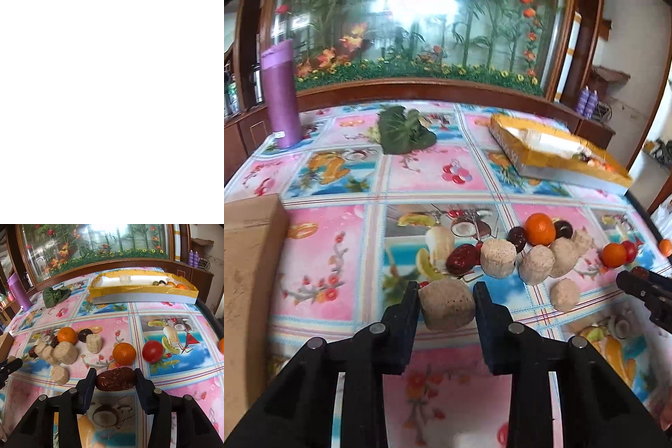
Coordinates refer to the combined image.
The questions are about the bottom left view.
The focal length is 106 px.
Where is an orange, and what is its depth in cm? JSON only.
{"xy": [124, 353], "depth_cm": 13.1}
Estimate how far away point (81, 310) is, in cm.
25.5
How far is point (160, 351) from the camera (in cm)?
13.0
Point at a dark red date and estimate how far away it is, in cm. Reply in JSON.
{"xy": [116, 379], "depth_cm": 10.2}
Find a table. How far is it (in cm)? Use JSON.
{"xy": [176, 307], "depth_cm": 21.8}
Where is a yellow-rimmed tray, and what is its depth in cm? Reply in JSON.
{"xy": [141, 291], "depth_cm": 21.5}
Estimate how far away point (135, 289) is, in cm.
21.0
